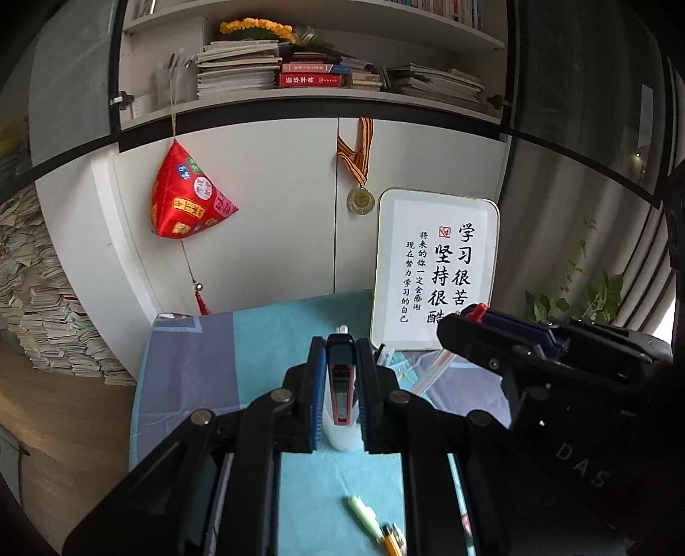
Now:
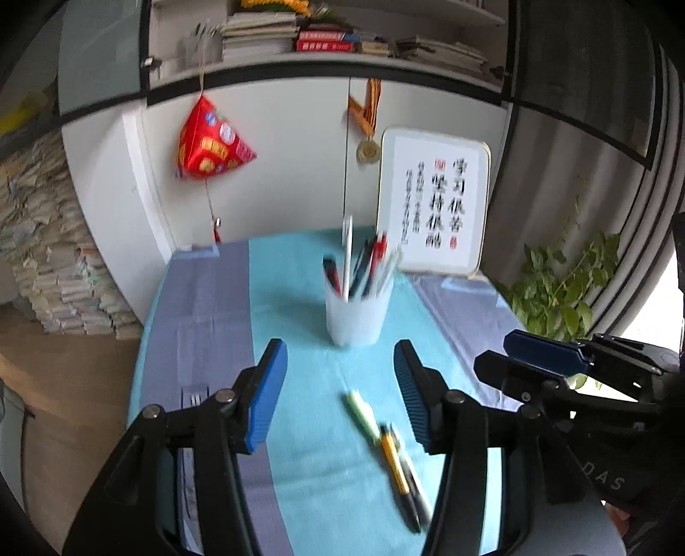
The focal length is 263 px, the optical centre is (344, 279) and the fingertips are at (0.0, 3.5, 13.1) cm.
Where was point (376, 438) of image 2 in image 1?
[378, 536]
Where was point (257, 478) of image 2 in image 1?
out of view
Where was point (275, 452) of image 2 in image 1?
[282, 548]
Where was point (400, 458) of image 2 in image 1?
[402, 550]
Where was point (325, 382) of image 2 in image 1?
[325, 484]
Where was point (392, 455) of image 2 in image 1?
[394, 551]
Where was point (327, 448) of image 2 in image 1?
[332, 545]
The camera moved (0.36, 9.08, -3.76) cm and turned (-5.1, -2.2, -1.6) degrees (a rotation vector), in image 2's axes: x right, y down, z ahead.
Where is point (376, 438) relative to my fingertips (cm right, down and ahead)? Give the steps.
Same point in image 1: (378, 536)
Lens distortion: too large to triangulate
Depth ~ 23.0 cm
Right of the camera ~ 3.2 cm
Down from the camera ~ 16.1 cm
From the fingertips = (right, down, depth) - fingertips = (3.2, 16.1, 23.0) - (0.0, 3.5, 13.1) = (3.2, 12.6, 9.9) cm
Between the fingers? no
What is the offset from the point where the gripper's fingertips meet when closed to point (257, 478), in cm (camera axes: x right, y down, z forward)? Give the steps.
Same point in image 1: out of view, so can't triangulate
Depth ~ 19.2 cm
Right of the camera ~ -8.5 cm
Down from the camera ~ 19.5 cm
From the fingertips = (right, down, depth) - fingertips = (-8.5, 19.5, 19.2) - (0.0, 3.5, 13.1) = (-8.5, 16.0, 6.1) cm
Between the fingers? no
